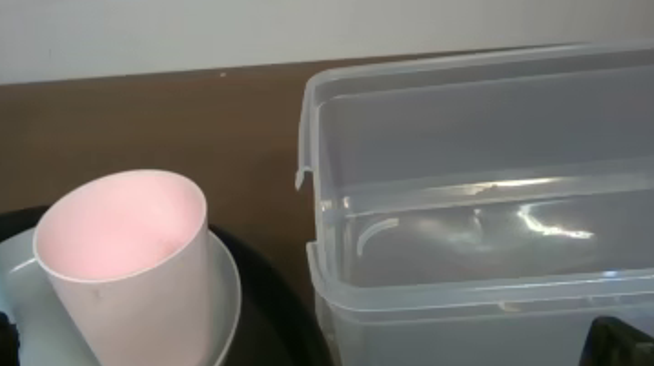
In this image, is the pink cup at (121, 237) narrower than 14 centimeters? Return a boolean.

True

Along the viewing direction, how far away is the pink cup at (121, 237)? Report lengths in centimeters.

29.6 centimeters

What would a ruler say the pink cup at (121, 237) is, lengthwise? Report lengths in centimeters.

10.2 centimeters

